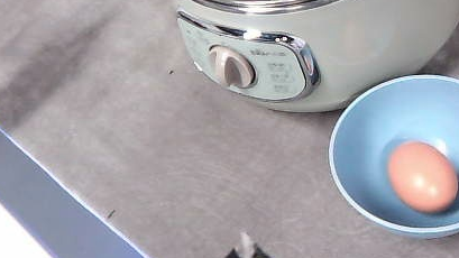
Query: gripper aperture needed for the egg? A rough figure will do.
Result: 2 in
